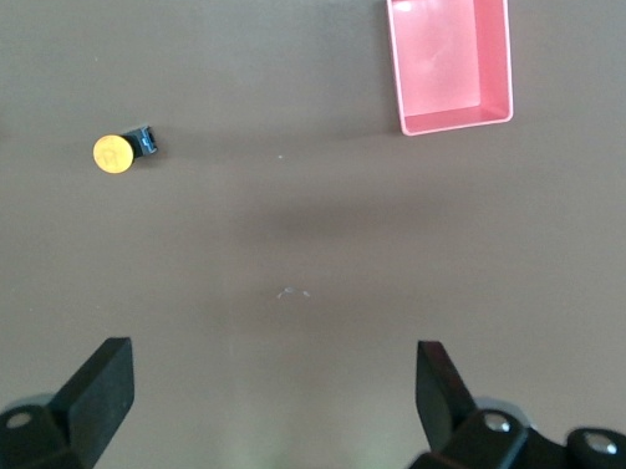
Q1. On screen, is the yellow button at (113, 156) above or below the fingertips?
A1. above

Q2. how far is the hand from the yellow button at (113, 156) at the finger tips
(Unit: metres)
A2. 0.375 metres

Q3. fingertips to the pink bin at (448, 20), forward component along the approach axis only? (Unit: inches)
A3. 14.7 inches

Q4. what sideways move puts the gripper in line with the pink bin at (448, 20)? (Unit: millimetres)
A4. right: 161 millimetres

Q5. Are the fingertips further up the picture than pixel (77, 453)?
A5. yes

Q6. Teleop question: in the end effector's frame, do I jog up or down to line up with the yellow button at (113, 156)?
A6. up

